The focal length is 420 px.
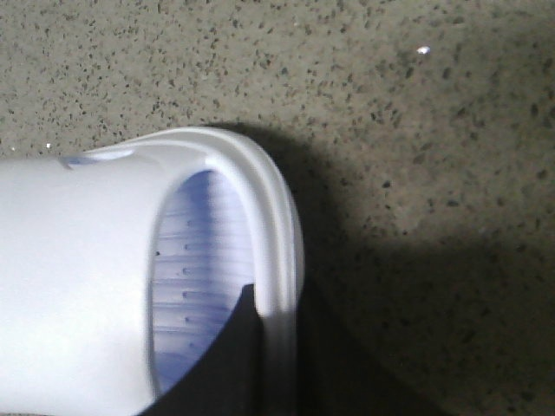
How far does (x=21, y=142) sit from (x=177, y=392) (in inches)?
8.65

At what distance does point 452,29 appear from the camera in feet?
0.404

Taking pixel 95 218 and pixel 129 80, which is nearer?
pixel 95 218

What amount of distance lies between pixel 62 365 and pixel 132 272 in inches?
1.44

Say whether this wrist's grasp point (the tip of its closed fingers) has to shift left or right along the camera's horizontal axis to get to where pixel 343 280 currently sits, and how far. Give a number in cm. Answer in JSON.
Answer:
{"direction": "right", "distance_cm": 1.9}

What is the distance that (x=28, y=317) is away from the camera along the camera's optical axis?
0.439 feet

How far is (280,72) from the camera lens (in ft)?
0.500

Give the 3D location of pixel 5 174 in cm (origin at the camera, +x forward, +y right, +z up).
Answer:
(15.9, -10.2, 0.9)

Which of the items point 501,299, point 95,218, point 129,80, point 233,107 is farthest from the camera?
point 129,80

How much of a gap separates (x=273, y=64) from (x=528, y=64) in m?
0.080

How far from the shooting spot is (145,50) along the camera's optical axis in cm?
18.9

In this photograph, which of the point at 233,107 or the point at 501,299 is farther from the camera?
the point at 233,107

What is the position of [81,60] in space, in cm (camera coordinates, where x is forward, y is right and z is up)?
(21.2, -9.9, 6.9)

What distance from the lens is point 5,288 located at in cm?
13.8

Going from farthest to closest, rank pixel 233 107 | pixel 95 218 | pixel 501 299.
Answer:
1. pixel 233 107
2. pixel 95 218
3. pixel 501 299

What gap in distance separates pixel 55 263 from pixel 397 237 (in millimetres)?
106

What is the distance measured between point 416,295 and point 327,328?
4.8 cm

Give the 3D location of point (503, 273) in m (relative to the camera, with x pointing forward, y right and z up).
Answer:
(0.113, 0.059, -0.020)

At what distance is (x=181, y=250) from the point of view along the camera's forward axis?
150mm

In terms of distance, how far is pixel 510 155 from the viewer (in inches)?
4.48

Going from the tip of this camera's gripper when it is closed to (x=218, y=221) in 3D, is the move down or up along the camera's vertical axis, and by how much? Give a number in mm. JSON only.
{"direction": "up", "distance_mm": 24}

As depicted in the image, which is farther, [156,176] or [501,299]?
[156,176]

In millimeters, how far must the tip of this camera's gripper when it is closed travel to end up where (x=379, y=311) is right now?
32

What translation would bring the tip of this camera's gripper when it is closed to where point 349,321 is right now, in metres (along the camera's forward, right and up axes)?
(0.017, 0.021, -0.007)

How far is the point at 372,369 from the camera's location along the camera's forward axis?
0.239 ft

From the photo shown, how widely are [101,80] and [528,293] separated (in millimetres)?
193

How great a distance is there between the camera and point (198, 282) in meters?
0.149
